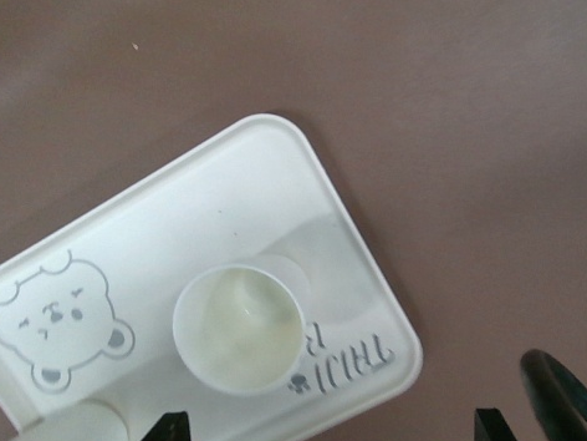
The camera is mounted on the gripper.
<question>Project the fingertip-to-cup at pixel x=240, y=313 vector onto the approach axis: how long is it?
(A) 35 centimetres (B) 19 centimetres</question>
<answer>(B) 19 centimetres</answer>
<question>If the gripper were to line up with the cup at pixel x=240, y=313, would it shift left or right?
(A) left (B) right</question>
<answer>(A) left</answer>
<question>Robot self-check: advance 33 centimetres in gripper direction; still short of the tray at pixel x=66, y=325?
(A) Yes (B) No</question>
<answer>(B) No</answer>
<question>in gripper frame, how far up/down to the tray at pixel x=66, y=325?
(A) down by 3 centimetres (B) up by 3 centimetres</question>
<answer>(A) down by 3 centimetres</answer>
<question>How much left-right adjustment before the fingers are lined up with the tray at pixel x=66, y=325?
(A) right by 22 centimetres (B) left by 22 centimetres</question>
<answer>(B) left by 22 centimetres</answer>
